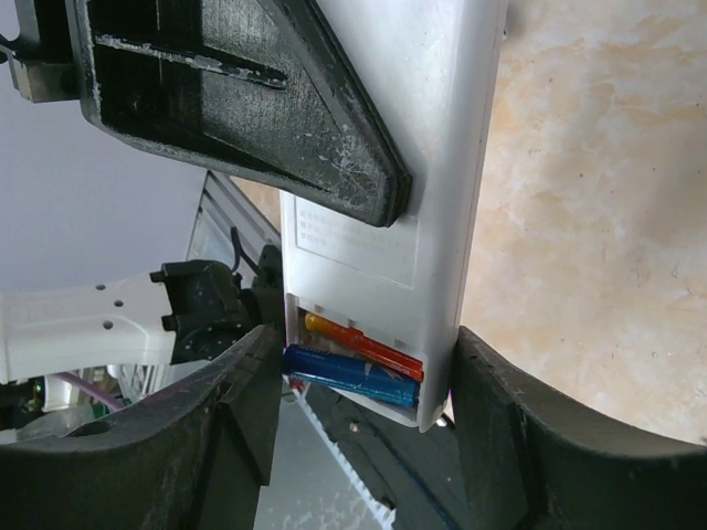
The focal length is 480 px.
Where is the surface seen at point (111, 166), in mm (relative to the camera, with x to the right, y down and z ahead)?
(-312, -128, 630)

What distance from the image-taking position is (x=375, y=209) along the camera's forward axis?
0.101m

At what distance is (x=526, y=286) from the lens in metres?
0.312

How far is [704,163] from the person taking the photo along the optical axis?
23.4cm

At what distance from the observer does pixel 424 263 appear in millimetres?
110

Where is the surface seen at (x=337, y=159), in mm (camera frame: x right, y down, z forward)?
(-3, -22, 102)

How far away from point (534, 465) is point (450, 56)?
7.1cm

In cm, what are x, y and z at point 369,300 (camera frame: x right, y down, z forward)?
(0.4, 0.9, 12.5)

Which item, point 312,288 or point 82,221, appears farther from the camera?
point 82,221

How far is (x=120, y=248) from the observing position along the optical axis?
0.693 meters

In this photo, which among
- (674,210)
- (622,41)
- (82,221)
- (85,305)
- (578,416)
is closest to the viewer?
(578,416)

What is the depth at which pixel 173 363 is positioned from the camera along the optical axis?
0.411m

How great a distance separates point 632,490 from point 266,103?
9.7 centimetres

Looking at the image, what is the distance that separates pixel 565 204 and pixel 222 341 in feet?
0.944

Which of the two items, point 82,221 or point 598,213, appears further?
point 82,221

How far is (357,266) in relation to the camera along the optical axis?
12.3cm

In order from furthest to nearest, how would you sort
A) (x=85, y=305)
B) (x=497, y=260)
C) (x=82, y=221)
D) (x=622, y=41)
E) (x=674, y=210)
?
(x=82, y=221)
(x=85, y=305)
(x=497, y=260)
(x=622, y=41)
(x=674, y=210)

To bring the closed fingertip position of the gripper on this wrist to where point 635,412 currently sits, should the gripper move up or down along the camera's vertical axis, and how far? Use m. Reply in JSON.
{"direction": "down", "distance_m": 0.062}

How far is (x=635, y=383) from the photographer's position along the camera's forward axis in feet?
0.850

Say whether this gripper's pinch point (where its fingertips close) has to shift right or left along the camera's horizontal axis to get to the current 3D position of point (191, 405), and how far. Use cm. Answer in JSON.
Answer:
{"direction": "left", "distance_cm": 3.2}

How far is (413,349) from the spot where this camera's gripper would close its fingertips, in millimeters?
28

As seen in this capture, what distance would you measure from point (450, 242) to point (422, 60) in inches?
1.52

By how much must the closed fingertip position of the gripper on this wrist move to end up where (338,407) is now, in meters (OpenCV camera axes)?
(-0.017, 0.115, 0.307)

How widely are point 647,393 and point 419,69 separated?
246 millimetres

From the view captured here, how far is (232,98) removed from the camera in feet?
0.368

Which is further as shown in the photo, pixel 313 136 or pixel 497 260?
pixel 497 260

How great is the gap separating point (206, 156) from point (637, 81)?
25.3cm
